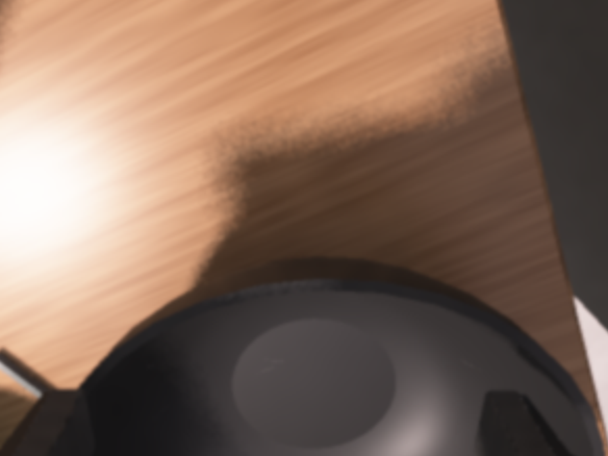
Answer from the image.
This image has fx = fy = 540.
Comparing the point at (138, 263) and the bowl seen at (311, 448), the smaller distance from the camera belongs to the point at (138, 263).
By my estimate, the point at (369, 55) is 16.4 cm from the camera.
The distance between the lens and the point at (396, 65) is 16.5 cm.
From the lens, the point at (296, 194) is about 18.0 cm away.
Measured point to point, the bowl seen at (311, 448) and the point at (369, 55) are 15.2 cm apart.
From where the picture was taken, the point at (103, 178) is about 17.5 cm away.
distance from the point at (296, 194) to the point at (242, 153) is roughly 2.2 cm
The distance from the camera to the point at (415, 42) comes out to 16.3 cm.
